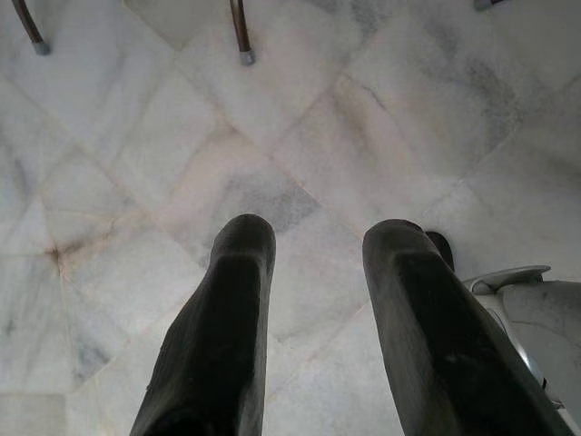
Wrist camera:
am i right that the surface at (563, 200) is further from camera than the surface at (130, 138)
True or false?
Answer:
false
